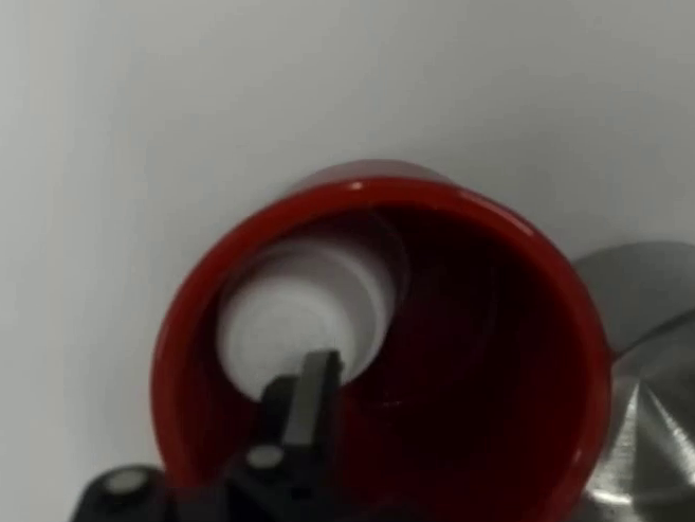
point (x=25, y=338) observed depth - 240 mm
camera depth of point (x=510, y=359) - 215 mm
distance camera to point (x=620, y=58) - 213 mm
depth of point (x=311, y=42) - 216 mm
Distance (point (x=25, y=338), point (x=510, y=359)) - 144 mm
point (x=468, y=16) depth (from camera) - 212 mm
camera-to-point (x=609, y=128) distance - 218 mm
